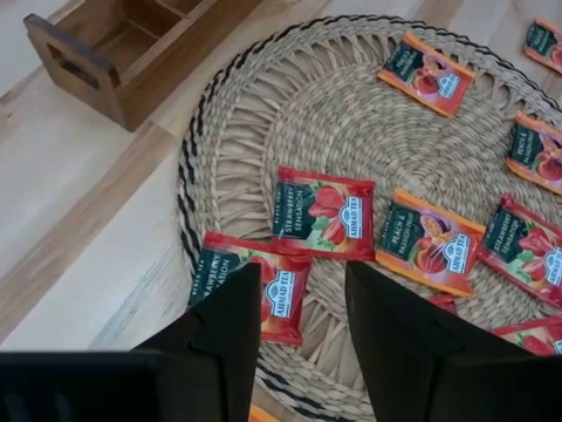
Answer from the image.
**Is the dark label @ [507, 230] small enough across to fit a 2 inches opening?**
Yep

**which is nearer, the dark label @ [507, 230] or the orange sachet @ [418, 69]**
dark label

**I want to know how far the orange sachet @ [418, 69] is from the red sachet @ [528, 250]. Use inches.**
7.1

